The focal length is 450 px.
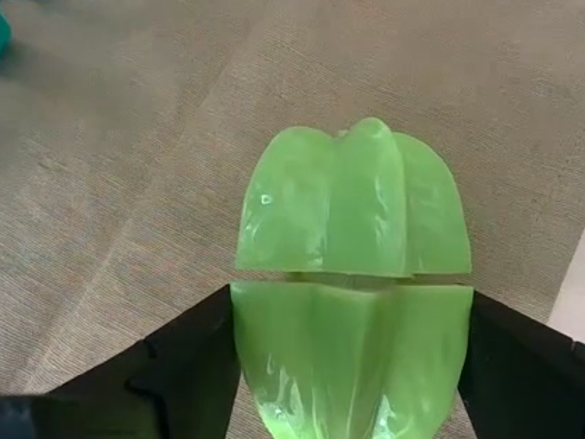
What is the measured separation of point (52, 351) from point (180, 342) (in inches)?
2.83

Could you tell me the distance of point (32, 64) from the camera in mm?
142

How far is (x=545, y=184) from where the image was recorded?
0.12 metres

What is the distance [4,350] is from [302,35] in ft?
0.41

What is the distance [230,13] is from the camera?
0.465 ft

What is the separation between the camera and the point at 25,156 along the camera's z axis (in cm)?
13.7

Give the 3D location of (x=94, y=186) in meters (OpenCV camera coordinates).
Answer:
(-0.058, -0.010, 0.133)

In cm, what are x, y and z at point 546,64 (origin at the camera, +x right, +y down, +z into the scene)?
(7.6, -4.6, 13.1)

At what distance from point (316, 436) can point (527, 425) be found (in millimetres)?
38

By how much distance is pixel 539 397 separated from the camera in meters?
0.07

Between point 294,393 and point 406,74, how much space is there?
9.6cm

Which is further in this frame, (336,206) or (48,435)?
(336,206)

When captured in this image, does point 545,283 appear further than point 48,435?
Yes

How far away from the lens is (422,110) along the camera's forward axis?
0.13m

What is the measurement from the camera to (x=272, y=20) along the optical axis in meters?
0.14

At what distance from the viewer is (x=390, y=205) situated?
0.268 ft

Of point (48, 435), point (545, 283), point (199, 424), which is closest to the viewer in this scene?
point (48, 435)

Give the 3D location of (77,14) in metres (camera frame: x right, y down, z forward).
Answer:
(-0.068, -0.064, 0.145)

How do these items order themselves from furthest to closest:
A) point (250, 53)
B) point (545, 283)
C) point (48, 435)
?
1. point (250, 53)
2. point (545, 283)
3. point (48, 435)

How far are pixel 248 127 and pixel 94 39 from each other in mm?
57

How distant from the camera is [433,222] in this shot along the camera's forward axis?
0.09 meters

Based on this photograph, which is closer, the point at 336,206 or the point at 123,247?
the point at 336,206

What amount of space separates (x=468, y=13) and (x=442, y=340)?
0.10 meters
